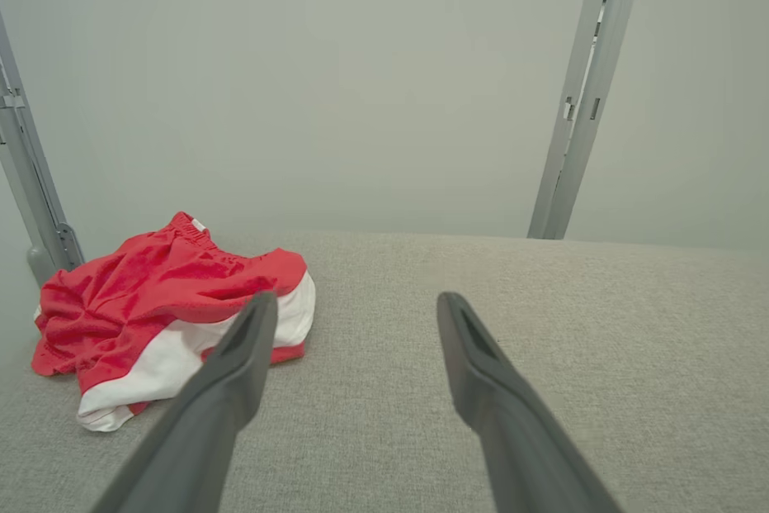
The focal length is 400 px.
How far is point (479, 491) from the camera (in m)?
0.210
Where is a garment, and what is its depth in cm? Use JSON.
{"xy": [120, 344], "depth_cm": 26.3}
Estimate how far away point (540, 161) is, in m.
0.724
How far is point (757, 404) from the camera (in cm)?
25.0
